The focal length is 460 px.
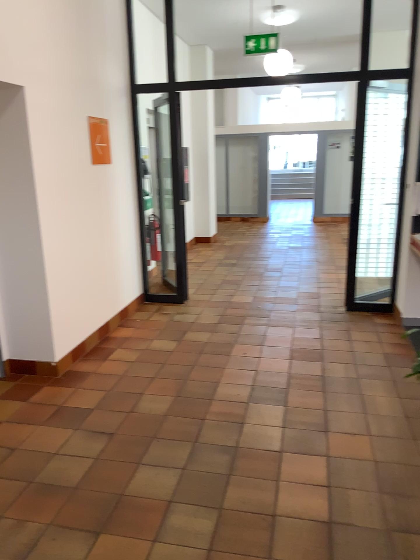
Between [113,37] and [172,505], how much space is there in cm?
411

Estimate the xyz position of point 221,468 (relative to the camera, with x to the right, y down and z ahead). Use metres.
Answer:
(0.06, 1.04, 2.49)

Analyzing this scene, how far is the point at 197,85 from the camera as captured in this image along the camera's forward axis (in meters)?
4.78

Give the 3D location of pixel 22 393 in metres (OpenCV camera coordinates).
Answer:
(-1.33, 0.85, 3.31)

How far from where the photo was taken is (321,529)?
2.06 m

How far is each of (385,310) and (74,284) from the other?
10.3 feet

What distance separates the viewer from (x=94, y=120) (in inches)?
161

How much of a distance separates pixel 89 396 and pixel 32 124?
1921mm

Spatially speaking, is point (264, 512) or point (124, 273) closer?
point (264, 512)

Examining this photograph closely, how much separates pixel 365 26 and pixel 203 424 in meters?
3.79

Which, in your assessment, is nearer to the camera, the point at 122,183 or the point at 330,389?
the point at 330,389

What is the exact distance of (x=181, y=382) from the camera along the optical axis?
3430 millimetres

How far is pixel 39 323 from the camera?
3.54 metres

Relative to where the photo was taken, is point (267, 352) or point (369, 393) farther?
point (267, 352)

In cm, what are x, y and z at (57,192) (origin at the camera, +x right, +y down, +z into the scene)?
(-115, -61, 351)

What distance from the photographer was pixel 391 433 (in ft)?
9.05

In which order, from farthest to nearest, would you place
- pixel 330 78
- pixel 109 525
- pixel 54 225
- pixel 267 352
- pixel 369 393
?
pixel 330 78
pixel 267 352
pixel 54 225
pixel 369 393
pixel 109 525

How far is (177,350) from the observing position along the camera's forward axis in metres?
4.03

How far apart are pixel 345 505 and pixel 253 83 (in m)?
3.90

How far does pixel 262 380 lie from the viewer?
3.43 meters

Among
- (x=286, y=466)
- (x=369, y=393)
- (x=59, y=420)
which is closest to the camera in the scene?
(x=286, y=466)

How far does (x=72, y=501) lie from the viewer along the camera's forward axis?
226 centimetres

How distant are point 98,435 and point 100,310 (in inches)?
68.0
